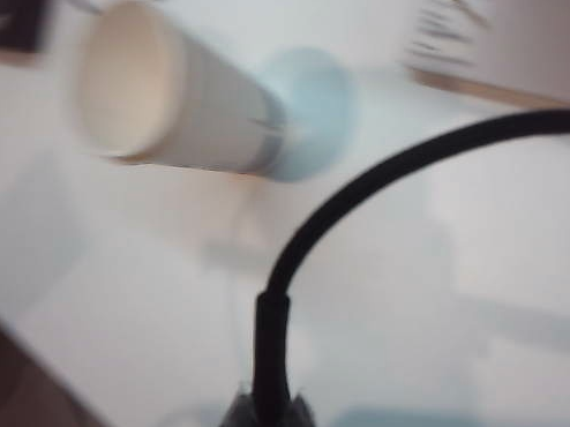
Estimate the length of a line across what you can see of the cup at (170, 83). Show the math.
Actual span ≈ 9.1 cm
Endpoints: (78, 75), (268, 93)
Span in pixels = √((268 − 78)² + (93 − 75)²) = 191 px
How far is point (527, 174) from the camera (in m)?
0.219
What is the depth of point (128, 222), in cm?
34.0
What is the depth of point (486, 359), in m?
0.224
